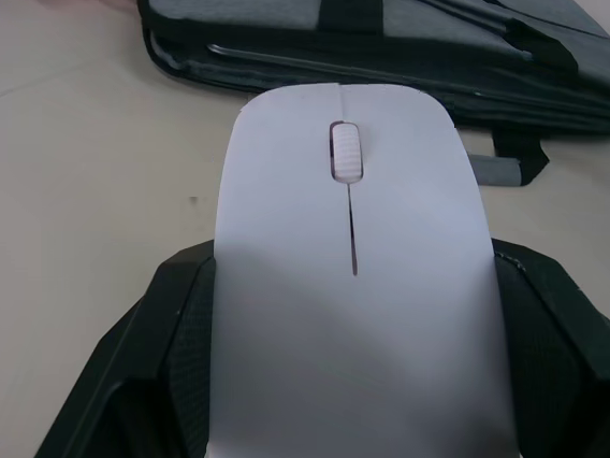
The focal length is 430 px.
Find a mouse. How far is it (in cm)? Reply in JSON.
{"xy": [361, 354], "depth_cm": 7.3}
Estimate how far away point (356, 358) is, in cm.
7.2
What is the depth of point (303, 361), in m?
0.073
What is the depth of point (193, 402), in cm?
6.4
